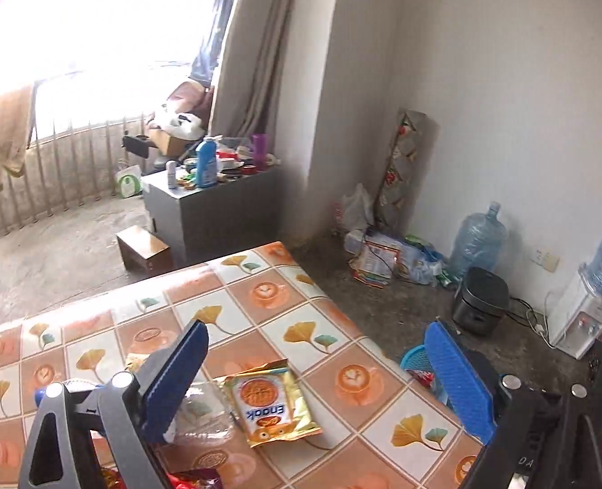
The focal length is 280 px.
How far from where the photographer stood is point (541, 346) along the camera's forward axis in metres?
0.93

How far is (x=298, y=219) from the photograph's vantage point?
1440 millimetres

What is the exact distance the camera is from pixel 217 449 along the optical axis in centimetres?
22.0

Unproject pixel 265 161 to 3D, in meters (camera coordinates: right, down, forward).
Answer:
(-0.166, -0.382, 1.238)

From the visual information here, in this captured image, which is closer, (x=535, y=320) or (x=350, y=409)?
(x=350, y=409)

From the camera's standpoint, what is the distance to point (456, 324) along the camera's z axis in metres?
1.05

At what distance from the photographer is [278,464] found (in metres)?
0.21

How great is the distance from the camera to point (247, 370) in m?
0.30

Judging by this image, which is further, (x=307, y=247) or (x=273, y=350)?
(x=307, y=247)

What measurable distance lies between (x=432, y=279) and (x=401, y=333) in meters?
0.42

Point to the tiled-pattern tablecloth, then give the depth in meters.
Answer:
(269,306), 0.414 meters

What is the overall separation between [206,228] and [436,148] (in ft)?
4.16

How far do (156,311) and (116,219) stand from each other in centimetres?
151.9

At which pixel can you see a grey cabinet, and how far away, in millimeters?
[224, 211], 1104 millimeters

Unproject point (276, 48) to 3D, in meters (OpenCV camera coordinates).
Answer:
(-0.135, -0.994, 1.147)

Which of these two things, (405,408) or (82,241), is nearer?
(405,408)

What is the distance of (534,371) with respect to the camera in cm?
81.0

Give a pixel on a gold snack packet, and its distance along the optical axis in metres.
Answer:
(273,400), 0.277 metres

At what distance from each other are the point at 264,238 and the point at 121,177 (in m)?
1.34

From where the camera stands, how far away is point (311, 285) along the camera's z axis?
47.8 centimetres

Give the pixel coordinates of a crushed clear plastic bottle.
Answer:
[205, 421]

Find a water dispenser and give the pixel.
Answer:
[584, 319]
